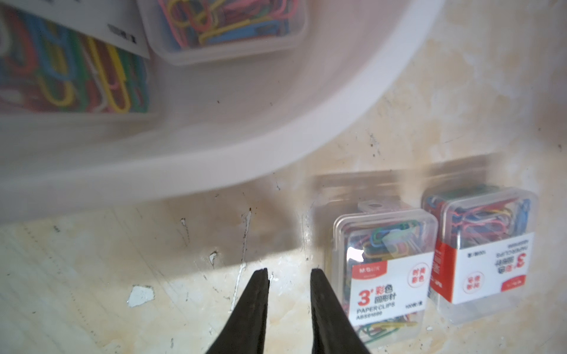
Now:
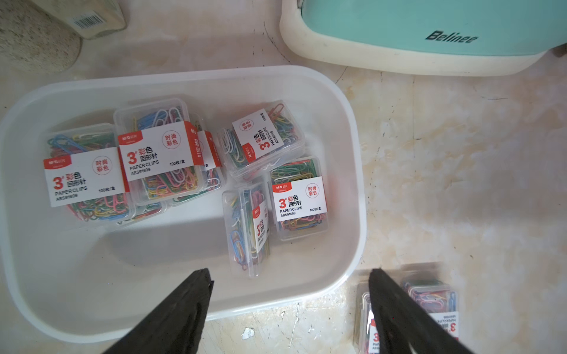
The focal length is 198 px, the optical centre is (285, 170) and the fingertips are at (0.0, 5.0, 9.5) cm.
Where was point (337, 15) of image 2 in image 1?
out of view
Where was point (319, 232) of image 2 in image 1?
[274, 50]
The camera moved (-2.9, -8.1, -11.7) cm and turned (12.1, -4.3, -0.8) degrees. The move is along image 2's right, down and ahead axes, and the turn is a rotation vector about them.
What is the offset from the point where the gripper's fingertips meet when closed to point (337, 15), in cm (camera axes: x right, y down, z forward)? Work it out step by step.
Same point in image 1: out of view, so can't triangulate
Depth by eye ≈ 15.1 cm
Right of the camera ≈ 4.0 cm
Down from the camera ≈ -11.1 cm
Offset = (right, down, depth) − fingertips = (4.0, -11.1, 15.1) − (0.0, 5.0, 9.5) = (4.0, -16.1, 5.6) cm
Between the fingers? no
